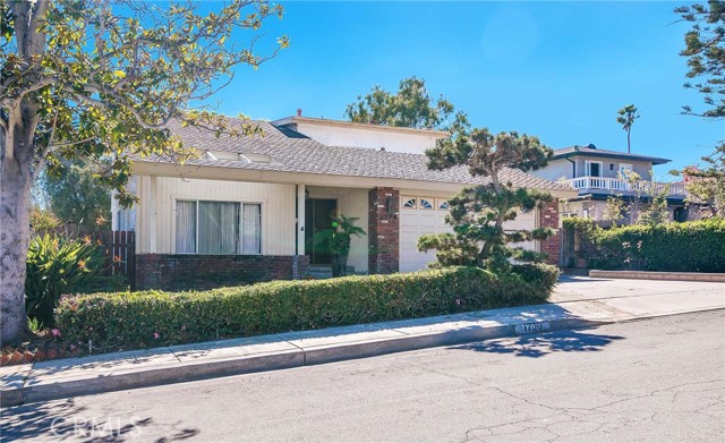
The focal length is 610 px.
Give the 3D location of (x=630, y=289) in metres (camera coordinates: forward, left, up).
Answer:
(14.87, -6.58, -1.67)

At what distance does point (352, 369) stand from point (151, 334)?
10.5 ft

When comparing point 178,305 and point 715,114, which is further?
point 715,114

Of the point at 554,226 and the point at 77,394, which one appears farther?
the point at 554,226

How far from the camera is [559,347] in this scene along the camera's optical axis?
29.3ft

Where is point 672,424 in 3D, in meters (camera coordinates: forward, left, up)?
(5.22, -2.67, -1.75)

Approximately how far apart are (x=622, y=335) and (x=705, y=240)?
35.9 feet

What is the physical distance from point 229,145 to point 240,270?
3741mm

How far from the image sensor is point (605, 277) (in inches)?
750

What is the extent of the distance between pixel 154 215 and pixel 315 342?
7258 mm

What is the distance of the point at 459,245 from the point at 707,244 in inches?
392

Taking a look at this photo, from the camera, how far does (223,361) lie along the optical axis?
7.99 meters

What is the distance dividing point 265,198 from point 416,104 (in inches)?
1188

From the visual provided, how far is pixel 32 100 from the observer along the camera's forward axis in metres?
9.15

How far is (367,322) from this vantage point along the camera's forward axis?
1071cm

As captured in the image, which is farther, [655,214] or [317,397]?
[655,214]

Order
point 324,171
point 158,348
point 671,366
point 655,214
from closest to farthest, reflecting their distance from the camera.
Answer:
1. point 671,366
2. point 158,348
3. point 324,171
4. point 655,214

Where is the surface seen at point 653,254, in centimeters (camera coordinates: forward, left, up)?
(1981, -951, -108)

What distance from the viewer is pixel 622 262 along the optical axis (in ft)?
67.7

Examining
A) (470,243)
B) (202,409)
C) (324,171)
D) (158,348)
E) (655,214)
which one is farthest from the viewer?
(655,214)

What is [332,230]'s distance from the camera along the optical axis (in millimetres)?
18094

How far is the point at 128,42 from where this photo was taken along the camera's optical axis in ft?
31.2

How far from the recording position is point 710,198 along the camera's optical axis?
24.1m
